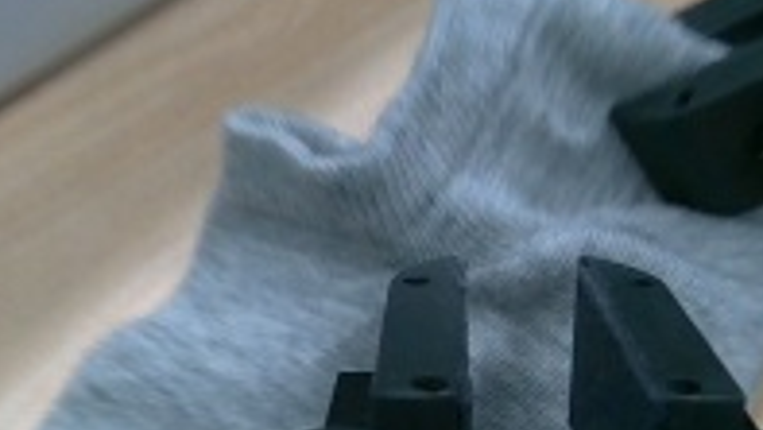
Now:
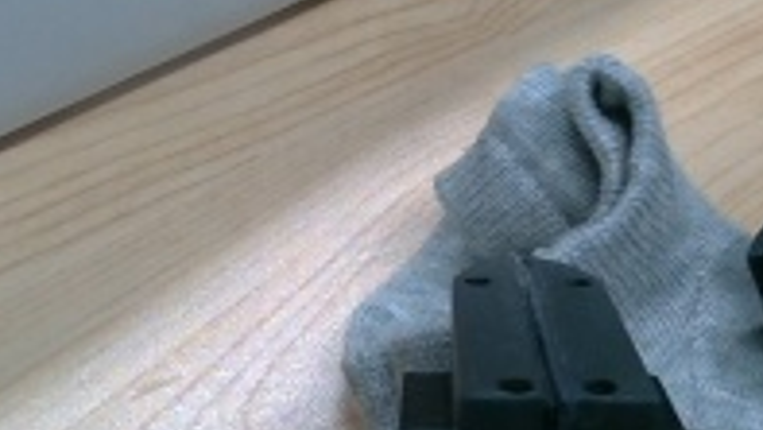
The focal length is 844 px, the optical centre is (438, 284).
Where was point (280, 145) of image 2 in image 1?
[41, 239]
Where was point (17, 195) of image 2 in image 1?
out of view
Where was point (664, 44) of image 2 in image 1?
hidden
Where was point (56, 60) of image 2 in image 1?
out of view
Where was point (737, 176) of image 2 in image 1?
hidden
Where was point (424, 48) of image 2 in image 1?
[223, 86]
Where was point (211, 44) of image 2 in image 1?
out of view
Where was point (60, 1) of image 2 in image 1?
out of view
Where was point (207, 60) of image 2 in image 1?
out of view
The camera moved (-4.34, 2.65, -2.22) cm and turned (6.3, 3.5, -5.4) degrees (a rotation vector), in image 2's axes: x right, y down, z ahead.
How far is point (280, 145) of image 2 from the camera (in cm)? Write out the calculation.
Same point in image 1: (41, 239)
Lens distortion: small
Corrected for the turn = (41, 239) rotated by (-6.3, -3.5, 5.4) degrees = (-21, 291)
Shift in x = -21 - 280 = -301 px
Pixels from centre = -21 - 438 = -459 px
Depth = (focal length × move right - pixels from centre × move ahead) / shift = (844 × (-4.34) - (-459) × (-2.22)) / (-301) = (-3662.96 - 1018.98) / (-301) = -4681.94 / (-301) = 15.6 cm
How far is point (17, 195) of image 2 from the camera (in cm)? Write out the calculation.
Same point in image 1: out of view, so can't triangulate
Estimated depth ≈ 13.8 cm
